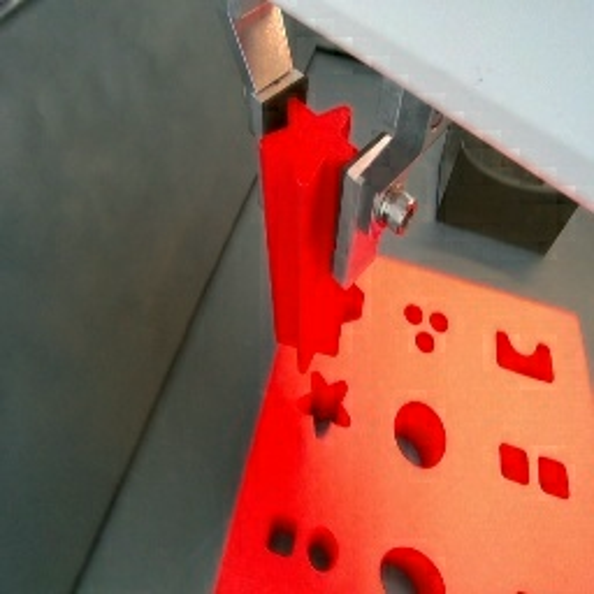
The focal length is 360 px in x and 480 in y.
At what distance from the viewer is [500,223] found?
1.268 ft

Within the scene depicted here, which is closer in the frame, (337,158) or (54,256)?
(337,158)

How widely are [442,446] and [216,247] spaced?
245 millimetres

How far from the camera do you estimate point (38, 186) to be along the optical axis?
25.7 centimetres

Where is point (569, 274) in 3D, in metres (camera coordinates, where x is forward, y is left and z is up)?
(0.379, -0.295, 0.019)

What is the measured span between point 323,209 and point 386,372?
17.0 centimetres

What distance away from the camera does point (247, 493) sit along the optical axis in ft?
0.747

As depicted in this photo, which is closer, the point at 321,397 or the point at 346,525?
the point at 346,525

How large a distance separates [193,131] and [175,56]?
57mm

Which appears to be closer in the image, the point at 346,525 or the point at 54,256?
the point at 346,525

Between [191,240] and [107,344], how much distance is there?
10.8cm

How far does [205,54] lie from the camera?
38.8 centimetres

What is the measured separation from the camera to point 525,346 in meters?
0.280

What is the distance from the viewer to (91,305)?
10.76 inches

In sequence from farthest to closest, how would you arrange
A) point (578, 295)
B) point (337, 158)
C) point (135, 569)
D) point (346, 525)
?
point (578, 295) > point (135, 569) > point (346, 525) > point (337, 158)

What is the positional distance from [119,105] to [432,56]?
31.2cm

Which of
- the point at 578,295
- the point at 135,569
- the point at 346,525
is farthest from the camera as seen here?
the point at 578,295

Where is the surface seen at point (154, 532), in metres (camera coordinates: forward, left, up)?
(0.261, 0.098, -0.126)

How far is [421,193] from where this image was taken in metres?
0.428

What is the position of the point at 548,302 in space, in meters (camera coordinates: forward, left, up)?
(0.361, -0.260, -0.002)

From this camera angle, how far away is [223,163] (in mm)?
390

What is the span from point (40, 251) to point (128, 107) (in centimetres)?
12.4

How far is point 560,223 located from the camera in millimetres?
365
